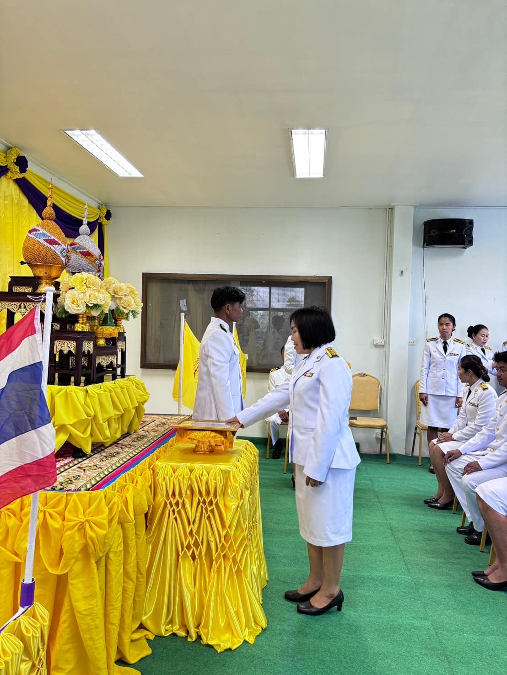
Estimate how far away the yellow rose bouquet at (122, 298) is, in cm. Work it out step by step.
Edges: (115, 279), (126, 320)
Actual size ≈ 25.2 cm
Size in pixels = sqrt((126 - 115)^2 + (320 - 279)^2) = 42 px
Focal length ≈ 510 px
Distance = focal length * actual size / size in pixels = 510 * 25.2 / 42 = 306.0 cm
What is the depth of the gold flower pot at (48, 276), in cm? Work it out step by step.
Edges: (29, 267), (64, 267)
Actual size ≈ 18.5 cm
Size in pixels = 64 - 29 = 35 px
Distance = focal length * actual size / size in pixels = 510 * 18.5 / 35 = 269.6 cm
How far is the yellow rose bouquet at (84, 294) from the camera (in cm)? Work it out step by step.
Edges: (57, 301), (111, 301)
Actual size ≈ 27.4 cm
Size in pixels = 111 - 57 = 54 px
Distance = focal length * actual size / size in pixels = 510 * 27.4 / 54 = 258.8 cm
